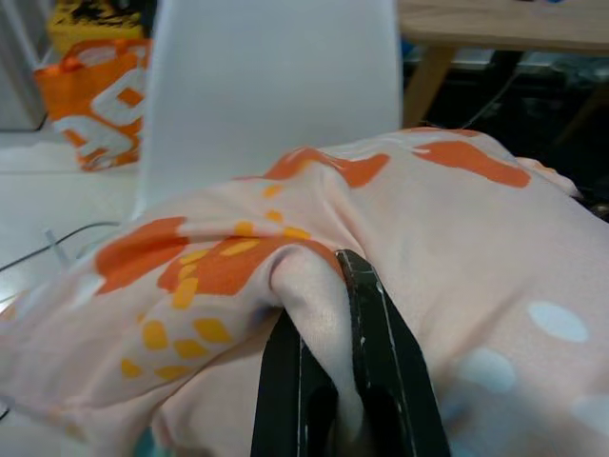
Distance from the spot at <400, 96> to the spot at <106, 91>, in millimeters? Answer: 876 millimeters
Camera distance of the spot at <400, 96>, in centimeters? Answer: 52.5 centimeters
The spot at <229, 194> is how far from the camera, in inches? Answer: 6.1 inches
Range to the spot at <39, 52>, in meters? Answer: 1.144 meters
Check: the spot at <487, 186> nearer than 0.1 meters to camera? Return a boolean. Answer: false
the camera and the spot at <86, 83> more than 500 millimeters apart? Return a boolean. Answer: true
